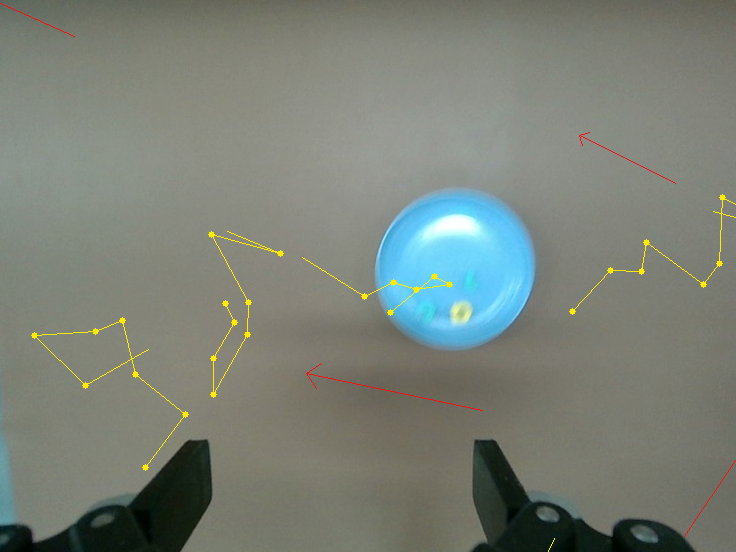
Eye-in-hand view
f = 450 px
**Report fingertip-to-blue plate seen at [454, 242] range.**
44.0 centimetres

